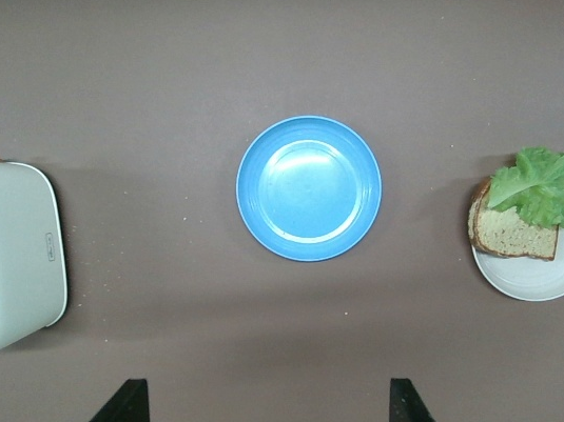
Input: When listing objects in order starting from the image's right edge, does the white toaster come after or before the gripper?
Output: after
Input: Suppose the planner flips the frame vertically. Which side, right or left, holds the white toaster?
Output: left
